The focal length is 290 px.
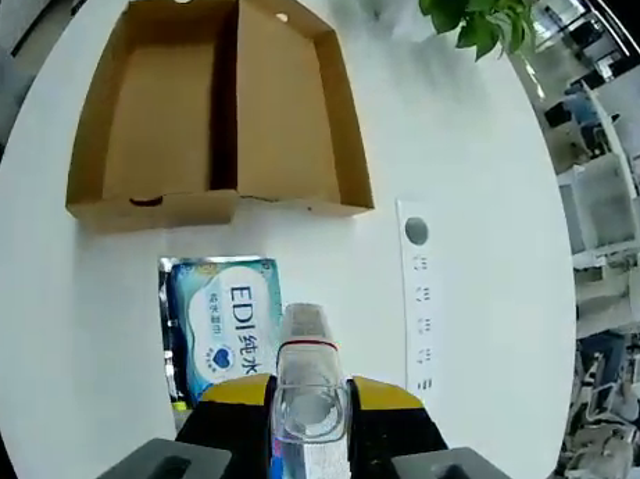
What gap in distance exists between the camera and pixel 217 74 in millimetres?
330

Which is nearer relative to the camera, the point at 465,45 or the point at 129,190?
the point at 129,190

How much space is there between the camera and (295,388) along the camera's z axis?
0.092m

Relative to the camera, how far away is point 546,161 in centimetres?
63.2

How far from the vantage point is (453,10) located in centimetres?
34.9

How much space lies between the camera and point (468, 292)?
1.336 ft

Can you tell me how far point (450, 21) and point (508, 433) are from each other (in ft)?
2.573

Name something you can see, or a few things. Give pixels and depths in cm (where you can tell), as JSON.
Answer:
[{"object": "clear plastic bottle", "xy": [308, 371]}, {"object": "white socket strip", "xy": [417, 301], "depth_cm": 36.9}]

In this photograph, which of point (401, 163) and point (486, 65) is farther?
point (486, 65)

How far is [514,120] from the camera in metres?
0.602

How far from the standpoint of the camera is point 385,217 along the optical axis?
0.377m

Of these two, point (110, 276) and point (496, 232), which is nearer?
point (110, 276)

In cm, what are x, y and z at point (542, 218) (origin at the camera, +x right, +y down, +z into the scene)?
(52.6, -5.0, 55.0)

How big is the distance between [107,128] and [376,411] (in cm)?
36.5

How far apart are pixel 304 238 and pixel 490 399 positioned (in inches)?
16.66

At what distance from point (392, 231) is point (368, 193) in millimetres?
75

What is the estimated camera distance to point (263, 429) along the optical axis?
67 mm

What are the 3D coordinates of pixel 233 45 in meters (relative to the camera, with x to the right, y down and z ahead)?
(-0.099, -0.228, 0.278)
